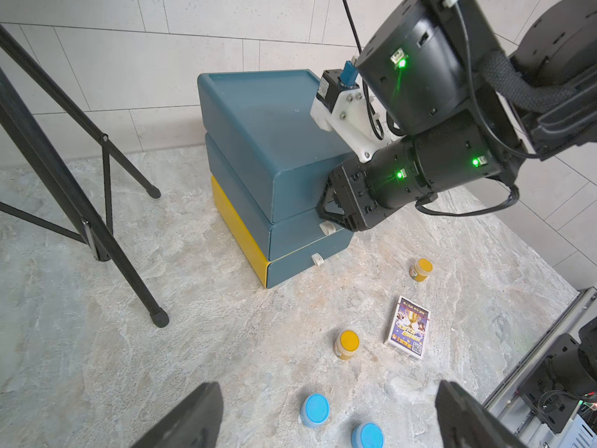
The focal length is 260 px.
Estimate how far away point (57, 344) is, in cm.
31.6
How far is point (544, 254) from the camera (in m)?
0.650
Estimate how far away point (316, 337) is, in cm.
39.5
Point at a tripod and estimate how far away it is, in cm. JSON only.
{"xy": [74, 198], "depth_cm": 24.3}
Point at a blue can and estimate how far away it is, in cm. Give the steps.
Location: (368, 438)
Endpoints: (351, 439), (384, 439)
Size in pixels = 384 - 351 = 33 px
Actual size ≈ 4.0 cm
Distance = focal length · actual size / size in pixels = 260 · 4.0 / 33 = 31.5 cm
